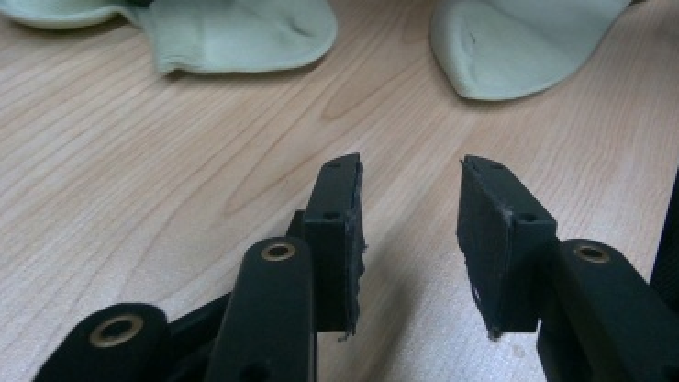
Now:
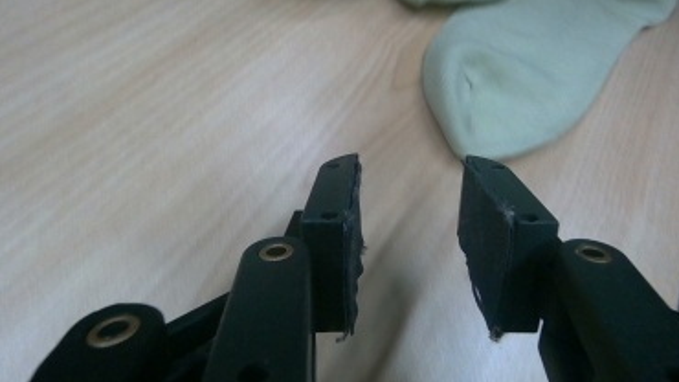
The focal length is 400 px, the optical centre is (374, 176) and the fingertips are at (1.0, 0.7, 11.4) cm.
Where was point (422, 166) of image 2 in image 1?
[429, 108]
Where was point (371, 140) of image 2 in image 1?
[384, 82]
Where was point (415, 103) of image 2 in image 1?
[423, 54]
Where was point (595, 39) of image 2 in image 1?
[590, 7]
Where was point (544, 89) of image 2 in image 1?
[541, 45]
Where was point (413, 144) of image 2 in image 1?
[421, 87]
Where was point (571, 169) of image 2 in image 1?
[566, 116]
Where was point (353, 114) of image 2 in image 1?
[367, 62]
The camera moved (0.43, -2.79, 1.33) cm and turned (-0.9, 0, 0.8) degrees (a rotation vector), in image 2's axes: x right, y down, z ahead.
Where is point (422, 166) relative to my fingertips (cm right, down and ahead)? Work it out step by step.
In image 1: (429, 108)
Lens distortion: small
Without the rotation = (429, 108) rotated by (0.9, 0, -0.8) degrees = (428, 101)
Disparity in y = 101 - 166 = -65 px
Pixels from centre = 101 - 176 = -75 px
Depth = (focal length * move down - pixels from centre * move ahead) / disparity = (400 * (-2.79) - (-75) * 1.33) / (-65) = (-1116 - (-99.75)) / (-65) = -1016.25 / (-65) = 15.6 cm
Right of the camera = (x - centre x) * depth / focal length = (422 - 374) * 15.6 / 400 = 1.9 cm
Down from the camera = (y - centre y) * depth / focal length = (166 - 176) * 15.6 / 400 = -0.4 cm
Offset = (right, down, depth) - fingertips = (1.9, -0.4, 15.6) - (1.0, 0.7, 11.4) = (0.9, -1.1, 4.2) cm
Is that point where the fingertips would close? no
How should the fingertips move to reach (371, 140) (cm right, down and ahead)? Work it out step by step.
In image 1: (384, 82)
Lens distortion: small
Without the rotation = (384, 82) rotated by (0.9, 0, -0.8) degrees = (383, 75)
Disparity in y = 75 - 140 = -65 px
Pixels from centre = 75 - 176 = -101 px
Depth = (focal length * move down - pixels from centre * move ahead) / disparity = (400 * (-2.79) - (-101) * 1.33) / (-65) = (-1116 - (-134.33)) / (-65) = -981.67 / (-65) = 15.1 cm
Right of the camera = (x - centre x) * depth / focal length = (371 - 374) * 15.1 / 400 = -0.1 cm
Down from the camera = (y - centre y) * depth / focal length = (140 - 176) * 15.1 / 400 = -1.4 cm
Offset = (right, down, depth) - fingertips = (-0.1, -1.4, 15.1) - (1.0, 0.7, 11.4) = (-1.1, -2.1, 3.7) cm
Is that point where the fingertips would close? no
